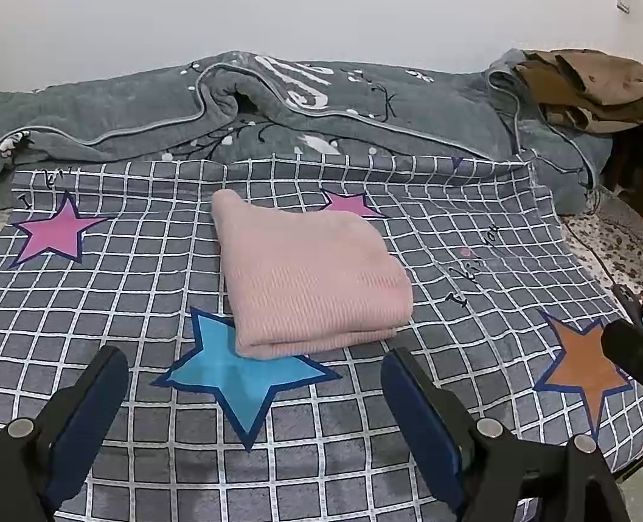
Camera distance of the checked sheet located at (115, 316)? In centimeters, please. The camera is 36.5 centimeters from the checked sheet located at (115, 316).
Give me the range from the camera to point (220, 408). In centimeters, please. Roughly 30.5 centimeters from the viewpoint.
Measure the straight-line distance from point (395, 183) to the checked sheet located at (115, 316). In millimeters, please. Around 528 millimeters.
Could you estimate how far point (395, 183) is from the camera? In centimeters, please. Somewhere near 68.3 centimeters.
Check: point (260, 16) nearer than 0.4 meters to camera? no
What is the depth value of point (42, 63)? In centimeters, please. Close to 74.1 centimeters.
